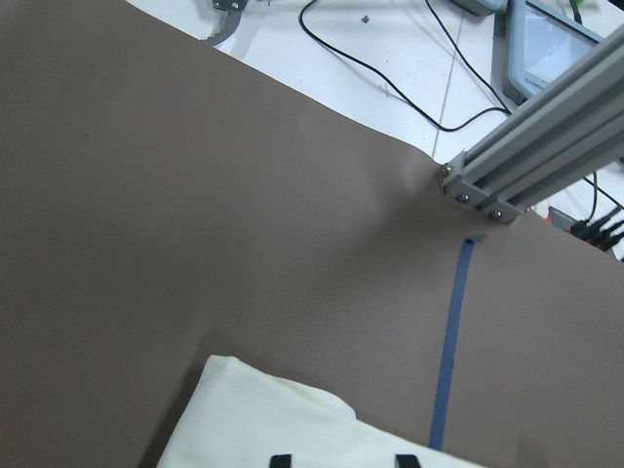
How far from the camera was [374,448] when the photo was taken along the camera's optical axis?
269 millimetres

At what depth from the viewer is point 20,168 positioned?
25.8 centimetres

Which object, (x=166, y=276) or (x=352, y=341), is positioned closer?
(x=166, y=276)

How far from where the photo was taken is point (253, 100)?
0.335 meters

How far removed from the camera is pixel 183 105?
31.2 cm

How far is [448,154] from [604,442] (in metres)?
0.330

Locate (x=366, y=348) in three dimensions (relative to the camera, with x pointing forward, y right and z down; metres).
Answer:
(0.292, 0.035, 0.072)

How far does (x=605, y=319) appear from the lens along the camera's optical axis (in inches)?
15.09

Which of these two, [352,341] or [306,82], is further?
[306,82]

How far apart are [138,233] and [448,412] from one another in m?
0.227

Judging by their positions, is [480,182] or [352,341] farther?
[480,182]

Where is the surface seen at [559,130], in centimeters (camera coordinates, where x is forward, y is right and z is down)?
(29.0, 15.8, -6.8)

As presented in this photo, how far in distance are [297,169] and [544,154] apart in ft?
0.551

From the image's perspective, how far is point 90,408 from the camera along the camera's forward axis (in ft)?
0.741

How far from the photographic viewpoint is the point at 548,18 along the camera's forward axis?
70.4 centimetres

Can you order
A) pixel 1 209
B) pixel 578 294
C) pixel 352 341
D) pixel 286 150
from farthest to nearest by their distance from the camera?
pixel 578 294 > pixel 286 150 > pixel 352 341 > pixel 1 209

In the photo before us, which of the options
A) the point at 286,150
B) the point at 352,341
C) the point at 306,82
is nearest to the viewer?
the point at 352,341

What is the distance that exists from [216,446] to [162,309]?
7.9 cm

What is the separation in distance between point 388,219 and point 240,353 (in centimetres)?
14.8

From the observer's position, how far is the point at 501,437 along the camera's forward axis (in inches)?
11.99

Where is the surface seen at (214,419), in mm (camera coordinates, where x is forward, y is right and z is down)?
(243, -52, 98)

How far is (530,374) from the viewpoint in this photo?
33.3 centimetres

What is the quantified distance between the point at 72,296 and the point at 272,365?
116 millimetres
